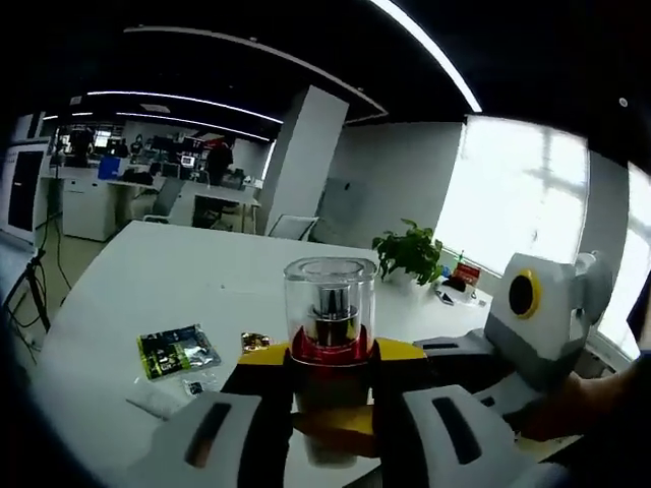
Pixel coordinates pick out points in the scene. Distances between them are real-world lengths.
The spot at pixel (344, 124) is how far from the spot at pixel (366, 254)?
About 3.50 metres
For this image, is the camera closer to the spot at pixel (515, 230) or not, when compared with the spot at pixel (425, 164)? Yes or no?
Yes
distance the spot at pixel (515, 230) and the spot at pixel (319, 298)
About 2.55 metres
